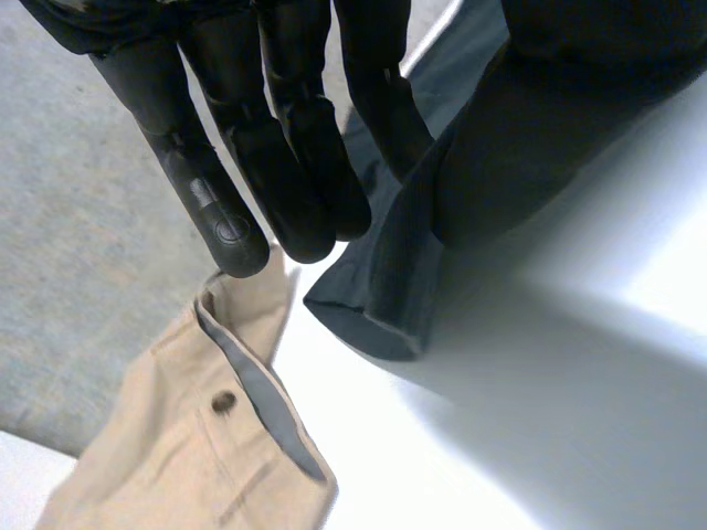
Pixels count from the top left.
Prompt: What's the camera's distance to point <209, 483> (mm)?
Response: roughly 286 mm

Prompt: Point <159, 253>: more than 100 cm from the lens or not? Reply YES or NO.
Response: NO

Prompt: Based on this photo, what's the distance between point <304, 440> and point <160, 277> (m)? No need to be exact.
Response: roughly 0.44 m

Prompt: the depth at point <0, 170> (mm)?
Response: roughly 530 mm

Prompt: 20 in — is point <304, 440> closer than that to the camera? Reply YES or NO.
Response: YES

